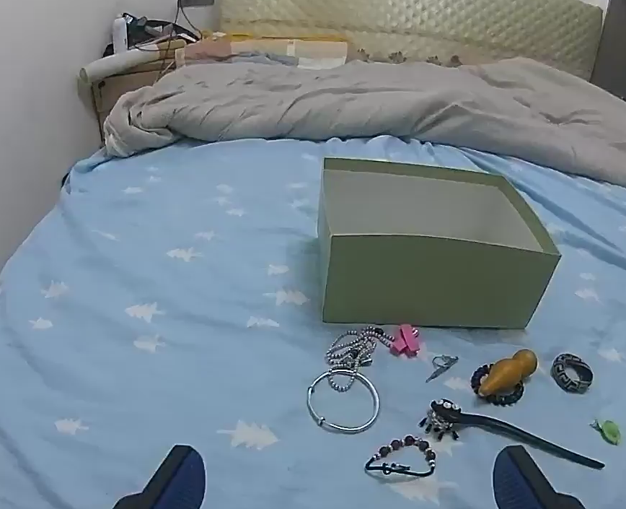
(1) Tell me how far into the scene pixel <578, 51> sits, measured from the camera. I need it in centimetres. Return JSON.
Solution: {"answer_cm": 174}
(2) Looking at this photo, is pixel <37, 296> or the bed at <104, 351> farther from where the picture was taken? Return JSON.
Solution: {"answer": "pixel <37, 296>"}
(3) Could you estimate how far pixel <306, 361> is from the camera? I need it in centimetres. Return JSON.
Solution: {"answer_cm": 42}
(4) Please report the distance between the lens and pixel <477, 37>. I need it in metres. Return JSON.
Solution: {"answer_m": 1.76}
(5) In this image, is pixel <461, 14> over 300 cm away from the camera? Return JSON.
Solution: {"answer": false}
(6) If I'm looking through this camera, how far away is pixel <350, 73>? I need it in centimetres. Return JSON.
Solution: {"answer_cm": 132}
